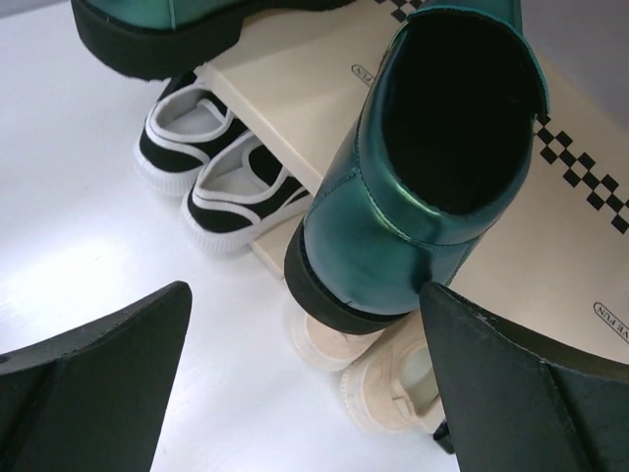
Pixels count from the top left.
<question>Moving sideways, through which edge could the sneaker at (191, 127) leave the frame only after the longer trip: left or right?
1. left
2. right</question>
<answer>2</answer>
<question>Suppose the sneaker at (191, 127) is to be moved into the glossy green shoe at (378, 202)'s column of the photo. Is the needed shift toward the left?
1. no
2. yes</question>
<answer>1</answer>
